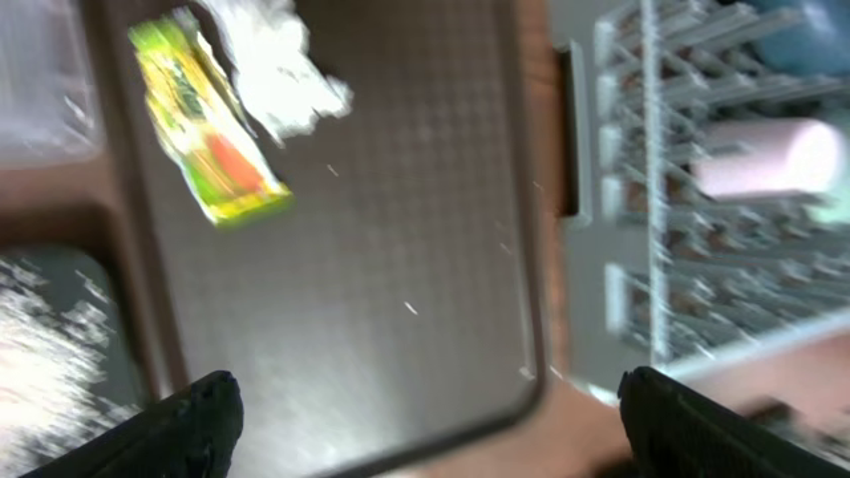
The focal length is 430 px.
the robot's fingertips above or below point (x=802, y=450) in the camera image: Above
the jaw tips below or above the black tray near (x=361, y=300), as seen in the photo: Below
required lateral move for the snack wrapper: Left
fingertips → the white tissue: 0.252 m
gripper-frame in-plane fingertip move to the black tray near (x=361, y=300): Left: 0.051 m and down: 0.119 m
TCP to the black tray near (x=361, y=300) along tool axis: 0.212 m
